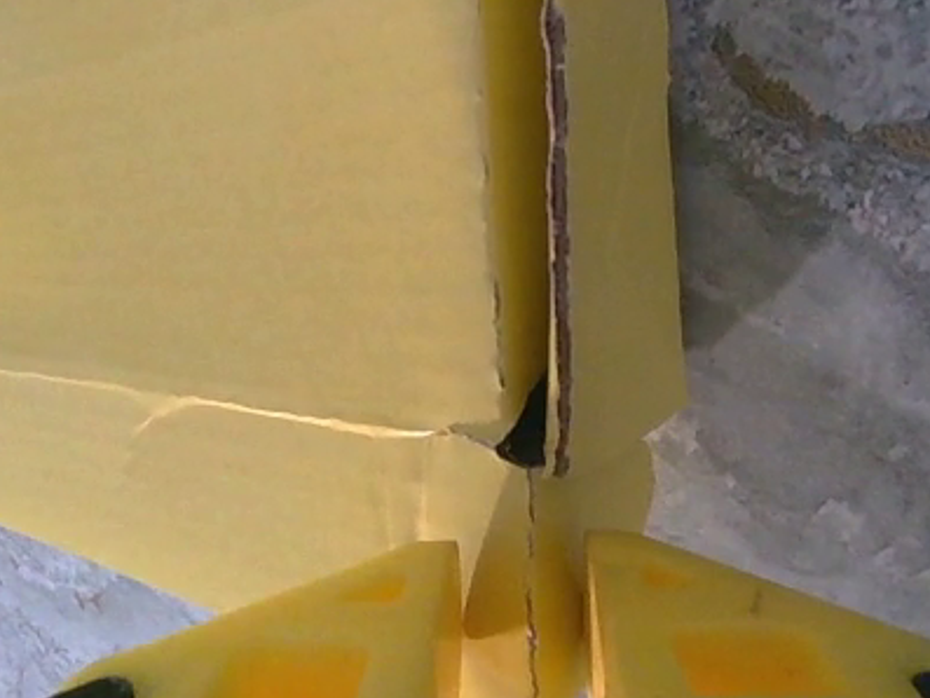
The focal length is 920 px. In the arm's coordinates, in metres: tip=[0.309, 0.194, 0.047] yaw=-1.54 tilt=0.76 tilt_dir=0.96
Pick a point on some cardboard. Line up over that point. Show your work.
Cardboard: pixel (240, 115)
Where the gripper would land: (521, 579)
Gap right in the image ≈ -0.039 m
Gap up in the image ≈ 0.050 m
Image right, in the arm's axes = (cos(yaw), sin(yaw)) = (cos(-1.54), sin(-1.54)) = (0.031, -1.000)
Image up, in the arm's axes = (-sin(yaw), cos(yaw)) = (1.000, 0.031)
Move = gap right · image right + gap up · image up = -0.039 · (0.031, -1.000) + 0.050 · (1.000, 0.031) = (0.049, 0.041) m
Target = tip + move = (0.309, 0.194) + (0.049, 0.041) = (0.358, 0.235) m
Distance to move = √(0.049² + 0.041²) = 0.064 m
Already lined up (within 0.02 m)? 0.064 ≥ 0.02, so no
